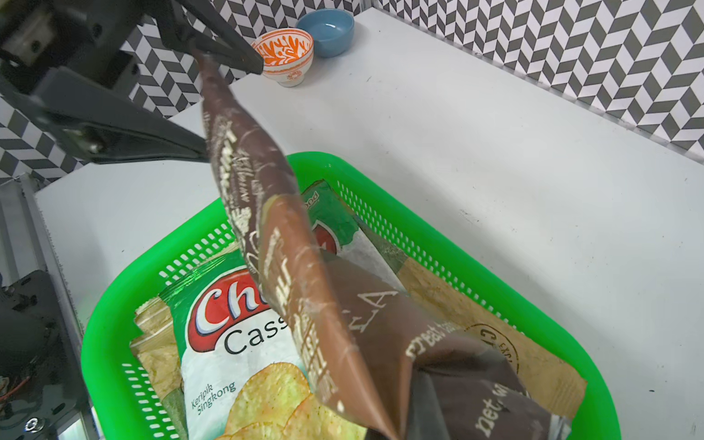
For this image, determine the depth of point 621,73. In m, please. The depth is 0.393 metres.
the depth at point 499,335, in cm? It's roughly 22.2 centimetres from the lens.
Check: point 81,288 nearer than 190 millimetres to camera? Nope.
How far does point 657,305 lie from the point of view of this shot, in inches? That's 11.6 inches.
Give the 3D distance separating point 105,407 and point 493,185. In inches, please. It comes to 17.4 inches.
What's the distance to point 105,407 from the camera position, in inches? It's roughly 9.7 inches from the lens.
